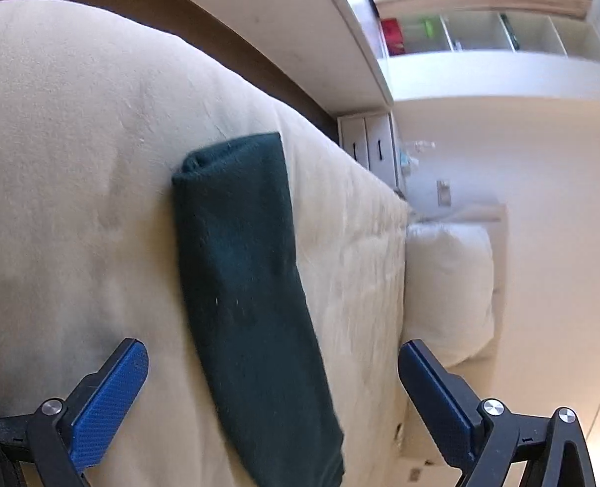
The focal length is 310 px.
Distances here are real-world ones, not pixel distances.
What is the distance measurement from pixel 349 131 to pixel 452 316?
4.681ft

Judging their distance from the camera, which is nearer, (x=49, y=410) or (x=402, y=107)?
(x=49, y=410)

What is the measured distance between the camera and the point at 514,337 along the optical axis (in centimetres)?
182.9

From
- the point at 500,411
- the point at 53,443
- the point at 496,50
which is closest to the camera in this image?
the point at 53,443

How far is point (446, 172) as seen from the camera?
79.90 inches

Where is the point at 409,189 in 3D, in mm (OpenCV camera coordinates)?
(806, -402, 2154)

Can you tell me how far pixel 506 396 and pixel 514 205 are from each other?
1457 mm

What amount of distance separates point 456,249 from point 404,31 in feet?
5.369

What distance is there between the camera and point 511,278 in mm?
1856

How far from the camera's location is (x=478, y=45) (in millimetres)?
1617

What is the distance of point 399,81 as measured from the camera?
5.974ft

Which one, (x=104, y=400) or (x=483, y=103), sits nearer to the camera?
(x=104, y=400)

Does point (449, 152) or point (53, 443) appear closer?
point (53, 443)

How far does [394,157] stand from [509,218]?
960mm

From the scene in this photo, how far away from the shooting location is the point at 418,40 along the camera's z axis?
176.0cm

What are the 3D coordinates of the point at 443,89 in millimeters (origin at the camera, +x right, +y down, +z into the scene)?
(954, -1014, 1696)

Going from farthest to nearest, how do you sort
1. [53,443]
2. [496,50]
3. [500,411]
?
[496,50] → [500,411] → [53,443]

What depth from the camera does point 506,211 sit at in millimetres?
1865

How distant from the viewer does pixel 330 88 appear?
1.683 m

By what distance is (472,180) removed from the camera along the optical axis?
6.430ft

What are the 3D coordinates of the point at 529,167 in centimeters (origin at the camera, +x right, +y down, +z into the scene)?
(168.0, -57.5, 174.4)

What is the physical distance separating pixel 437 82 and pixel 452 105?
18.6 centimetres

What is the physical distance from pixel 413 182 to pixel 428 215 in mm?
260
